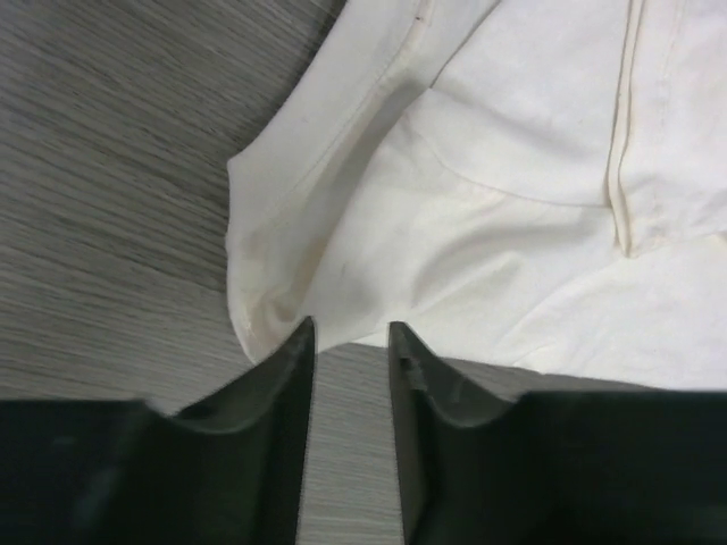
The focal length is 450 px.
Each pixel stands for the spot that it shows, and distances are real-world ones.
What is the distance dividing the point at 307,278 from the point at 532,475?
13.7 cm

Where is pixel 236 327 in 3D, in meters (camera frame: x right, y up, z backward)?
(-0.047, -0.020, -0.166)

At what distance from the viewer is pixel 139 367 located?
0.538 feet

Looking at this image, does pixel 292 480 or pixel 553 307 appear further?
pixel 553 307

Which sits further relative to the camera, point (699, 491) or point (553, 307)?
point (553, 307)

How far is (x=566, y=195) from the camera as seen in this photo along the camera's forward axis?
0.672ft

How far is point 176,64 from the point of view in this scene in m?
0.13

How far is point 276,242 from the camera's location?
0.16 metres

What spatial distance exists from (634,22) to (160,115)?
0.19m

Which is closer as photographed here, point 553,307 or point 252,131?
point 252,131

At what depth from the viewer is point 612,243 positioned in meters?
0.22

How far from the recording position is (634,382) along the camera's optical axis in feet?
0.94

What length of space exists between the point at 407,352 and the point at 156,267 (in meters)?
0.09

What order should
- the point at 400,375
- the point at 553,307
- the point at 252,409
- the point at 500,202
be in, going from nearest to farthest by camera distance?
the point at 252,409
the point at 400,375
the point at 500,202
the point at 553,307

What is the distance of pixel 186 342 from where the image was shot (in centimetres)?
16.7

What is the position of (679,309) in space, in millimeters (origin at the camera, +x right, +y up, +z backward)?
(195, -21, -273)

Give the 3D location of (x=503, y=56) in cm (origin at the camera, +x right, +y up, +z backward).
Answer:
(5.2, 8.3, -16.7)

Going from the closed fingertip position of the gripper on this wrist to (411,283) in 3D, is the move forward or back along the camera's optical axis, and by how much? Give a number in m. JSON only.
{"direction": "forward", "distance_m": 0.031}

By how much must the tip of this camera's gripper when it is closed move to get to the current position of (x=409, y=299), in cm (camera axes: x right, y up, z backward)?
(2.2, 0.8, -3.3)

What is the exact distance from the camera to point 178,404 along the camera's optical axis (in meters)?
0.18

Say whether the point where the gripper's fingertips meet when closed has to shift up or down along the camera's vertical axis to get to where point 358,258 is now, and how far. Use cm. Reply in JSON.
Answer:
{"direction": "up", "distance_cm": 2.5}

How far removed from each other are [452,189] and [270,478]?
0.14 meters

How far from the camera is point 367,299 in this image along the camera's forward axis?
176mm

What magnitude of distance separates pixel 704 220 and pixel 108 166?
0.27 m

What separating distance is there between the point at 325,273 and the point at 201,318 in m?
0.05

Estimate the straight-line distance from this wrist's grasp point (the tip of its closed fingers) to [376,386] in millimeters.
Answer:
72

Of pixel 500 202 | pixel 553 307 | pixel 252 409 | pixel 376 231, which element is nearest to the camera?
pixel 252 409
